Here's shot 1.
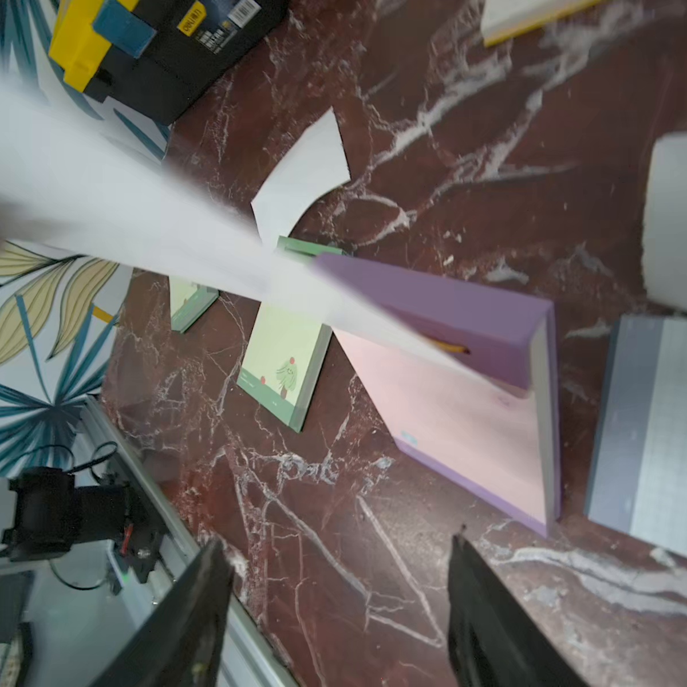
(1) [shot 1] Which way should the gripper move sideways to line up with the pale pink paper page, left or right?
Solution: right
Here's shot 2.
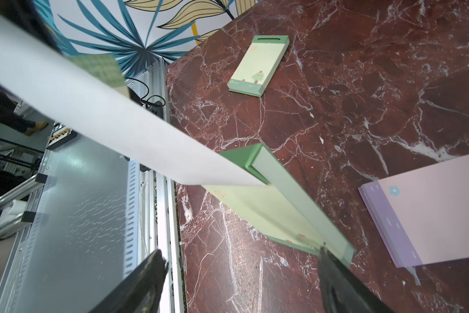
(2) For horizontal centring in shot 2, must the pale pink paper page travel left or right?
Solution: left
